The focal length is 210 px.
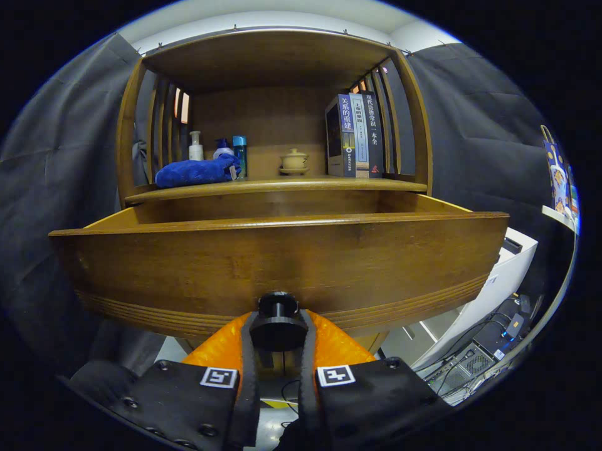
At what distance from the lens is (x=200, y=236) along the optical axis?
0.409 ft

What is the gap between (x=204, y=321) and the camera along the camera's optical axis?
0.141 m

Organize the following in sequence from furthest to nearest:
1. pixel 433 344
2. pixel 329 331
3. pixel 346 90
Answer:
pixel 346 90 → pixel 433 344 → pixel 329 331

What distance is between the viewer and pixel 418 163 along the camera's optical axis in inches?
12.68

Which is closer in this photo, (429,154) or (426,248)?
(426,248)

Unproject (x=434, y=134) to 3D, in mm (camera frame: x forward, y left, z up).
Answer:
(994, -890, 684)

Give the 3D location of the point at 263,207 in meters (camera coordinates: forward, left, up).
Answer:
(0.401, 0.073, 0.041)

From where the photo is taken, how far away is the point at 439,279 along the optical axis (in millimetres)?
167

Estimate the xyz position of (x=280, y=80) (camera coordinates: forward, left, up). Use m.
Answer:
(0.490, 0.047, 0.531)

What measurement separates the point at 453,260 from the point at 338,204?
0.932ft

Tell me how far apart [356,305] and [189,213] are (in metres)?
0.374

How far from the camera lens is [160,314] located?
5.34 inches

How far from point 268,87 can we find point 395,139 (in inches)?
18.08

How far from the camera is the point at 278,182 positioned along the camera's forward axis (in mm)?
293

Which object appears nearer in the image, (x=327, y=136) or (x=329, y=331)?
(x=329, y=331)

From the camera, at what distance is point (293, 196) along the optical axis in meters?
0.404

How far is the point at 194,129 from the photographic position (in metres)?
0.540

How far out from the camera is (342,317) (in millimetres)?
157

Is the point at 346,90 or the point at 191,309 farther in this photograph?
the point at 346,90

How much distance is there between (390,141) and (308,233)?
1.389 ft

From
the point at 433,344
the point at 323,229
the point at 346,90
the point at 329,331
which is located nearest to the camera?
the point at 329,331

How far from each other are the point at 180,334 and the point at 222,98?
0.727 metres

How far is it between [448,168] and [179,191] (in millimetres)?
1379
